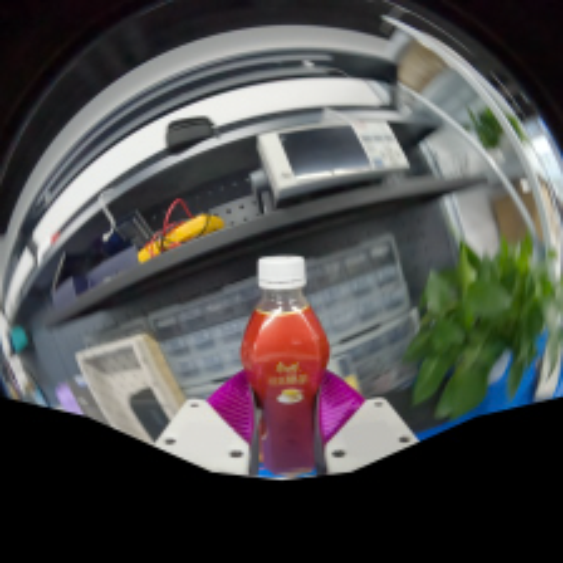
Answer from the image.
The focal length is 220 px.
Question: i need the depth for the spot at x=240, y=214
Reply in plain English.
Answer: It's 55.5 centimetres away.

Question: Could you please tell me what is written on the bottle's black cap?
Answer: The cap is white, not black.

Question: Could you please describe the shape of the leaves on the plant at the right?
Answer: The leaves are broad and oval, narrowing to pointed tips.

Question: Find the distance between pixel x=398, y=340 and the camera. Reply in plain English.
Answer: Approximately 45.2 centimetres.

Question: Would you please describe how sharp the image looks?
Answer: Somewhat soft and low-resolution.

